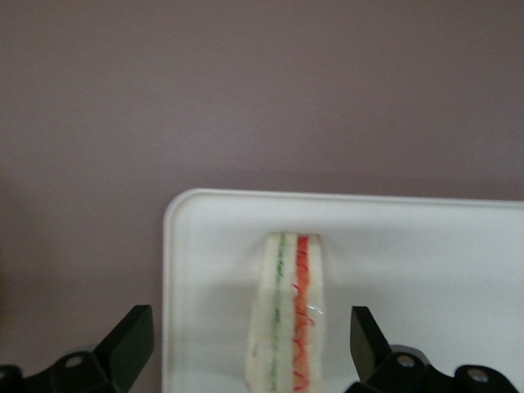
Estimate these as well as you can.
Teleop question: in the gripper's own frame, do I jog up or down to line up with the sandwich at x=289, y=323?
down
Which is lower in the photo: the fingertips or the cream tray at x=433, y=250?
the fingertips
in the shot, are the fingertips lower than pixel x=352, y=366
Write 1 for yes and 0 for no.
0
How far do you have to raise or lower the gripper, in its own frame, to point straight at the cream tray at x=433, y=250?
down: 0.8in
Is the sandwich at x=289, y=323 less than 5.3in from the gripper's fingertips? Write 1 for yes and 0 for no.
1
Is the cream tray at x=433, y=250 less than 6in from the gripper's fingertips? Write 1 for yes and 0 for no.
0
